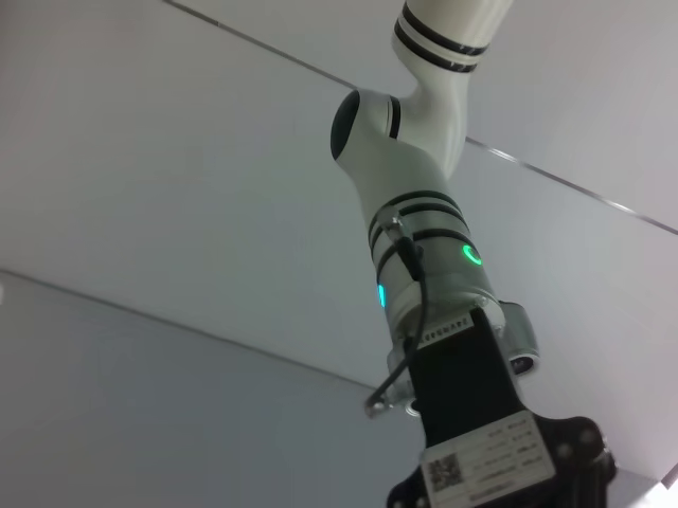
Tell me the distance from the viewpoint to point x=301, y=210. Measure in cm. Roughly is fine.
78
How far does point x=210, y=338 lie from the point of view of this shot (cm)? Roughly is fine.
81
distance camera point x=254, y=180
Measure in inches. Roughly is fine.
30
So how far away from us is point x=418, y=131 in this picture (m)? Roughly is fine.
0.41
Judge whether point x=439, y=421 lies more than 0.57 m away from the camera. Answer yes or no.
no
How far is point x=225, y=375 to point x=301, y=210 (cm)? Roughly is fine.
22
